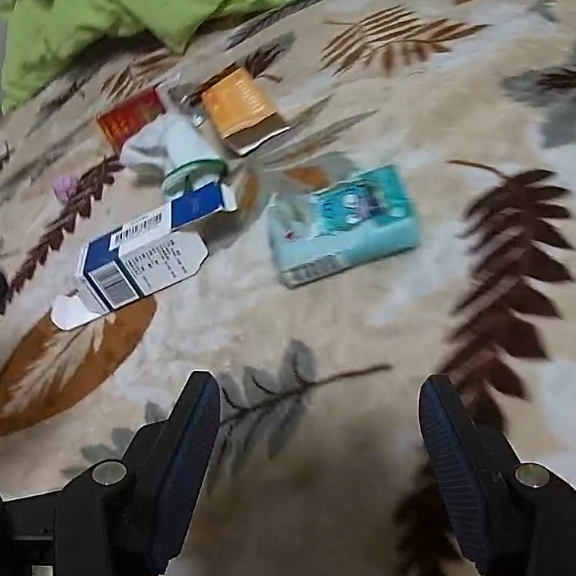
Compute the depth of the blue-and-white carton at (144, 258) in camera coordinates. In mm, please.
276
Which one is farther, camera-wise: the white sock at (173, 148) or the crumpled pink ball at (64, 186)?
crumpled pink ball
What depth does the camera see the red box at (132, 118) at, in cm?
39
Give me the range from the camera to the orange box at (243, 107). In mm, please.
356
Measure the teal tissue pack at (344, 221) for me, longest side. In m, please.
0.08
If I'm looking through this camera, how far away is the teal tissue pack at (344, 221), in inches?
10
